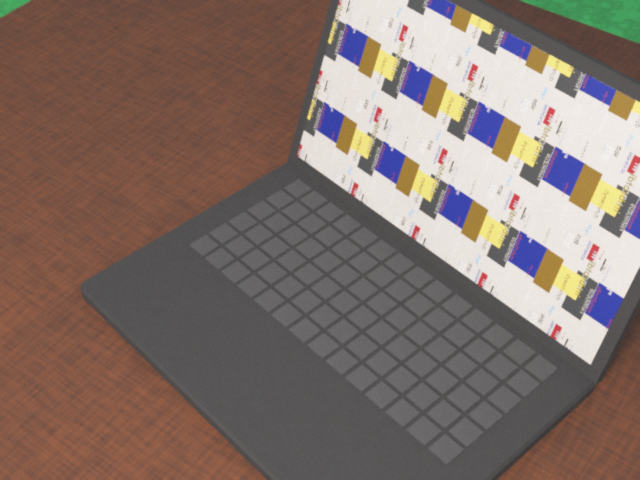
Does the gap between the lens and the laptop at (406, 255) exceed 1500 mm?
no
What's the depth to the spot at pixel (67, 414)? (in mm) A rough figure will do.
Its depth is about 673 mm.
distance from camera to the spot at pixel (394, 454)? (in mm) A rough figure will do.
Depth: 636 mm.
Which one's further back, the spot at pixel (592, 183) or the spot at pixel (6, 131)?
That would be the spot at pixel (6, 131).
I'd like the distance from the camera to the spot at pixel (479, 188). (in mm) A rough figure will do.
709 mm or so.
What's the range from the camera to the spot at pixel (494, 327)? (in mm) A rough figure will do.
Approximately 709 mm.
